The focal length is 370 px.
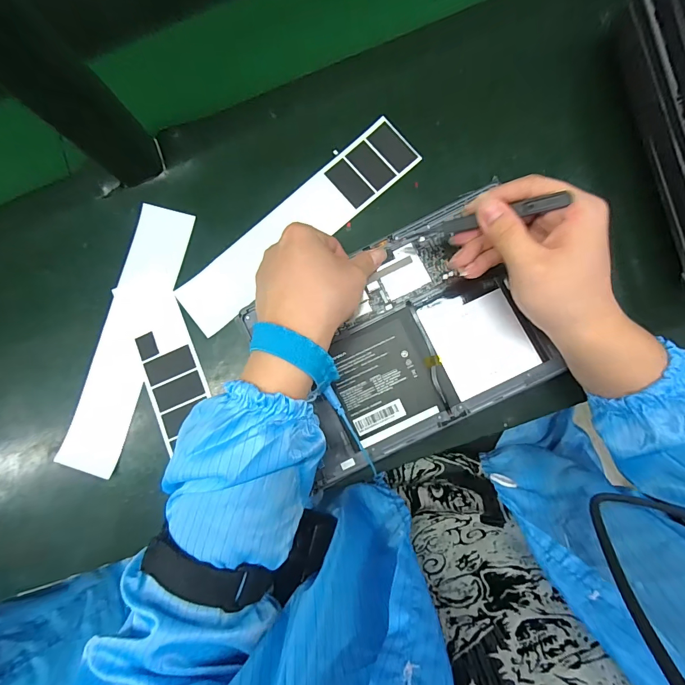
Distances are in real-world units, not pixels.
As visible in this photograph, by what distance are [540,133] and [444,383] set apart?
0.254 meters

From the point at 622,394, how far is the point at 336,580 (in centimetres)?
23.0

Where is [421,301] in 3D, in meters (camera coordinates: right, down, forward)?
(0.068, -0.035, 0.319)

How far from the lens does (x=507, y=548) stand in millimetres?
246

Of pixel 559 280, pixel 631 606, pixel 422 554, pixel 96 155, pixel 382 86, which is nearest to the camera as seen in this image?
pixel 631 606

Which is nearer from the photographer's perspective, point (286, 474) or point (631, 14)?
point (286, 474)

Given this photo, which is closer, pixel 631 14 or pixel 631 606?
pixel 631 606

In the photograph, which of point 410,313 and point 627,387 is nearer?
point 627,387

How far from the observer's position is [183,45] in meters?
0.397

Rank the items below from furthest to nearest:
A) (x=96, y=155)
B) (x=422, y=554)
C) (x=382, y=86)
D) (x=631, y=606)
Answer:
1. (x=382, y=86)
2. (x=96, y=155)
3. (x=422, y=554)
4. (x=631, y=606)

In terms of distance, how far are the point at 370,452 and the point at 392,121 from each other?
1.025 ft

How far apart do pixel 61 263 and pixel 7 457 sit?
7.92 inches

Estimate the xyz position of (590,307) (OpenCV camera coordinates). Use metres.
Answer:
(0.162, -0.022, 0.242)

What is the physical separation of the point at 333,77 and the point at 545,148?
21.6 cm

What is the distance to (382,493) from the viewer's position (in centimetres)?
34.9

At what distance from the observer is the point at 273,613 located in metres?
0.237

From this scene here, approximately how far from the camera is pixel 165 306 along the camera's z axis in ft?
1.207

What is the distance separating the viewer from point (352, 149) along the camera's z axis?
1.198 ft

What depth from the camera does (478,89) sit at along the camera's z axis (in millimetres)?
357

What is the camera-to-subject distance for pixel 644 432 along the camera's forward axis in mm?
261

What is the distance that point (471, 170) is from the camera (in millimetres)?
345

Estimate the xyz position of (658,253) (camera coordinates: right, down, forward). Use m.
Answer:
(0.282, -0.079, 0.331)

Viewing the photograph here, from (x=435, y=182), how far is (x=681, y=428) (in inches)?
10.53
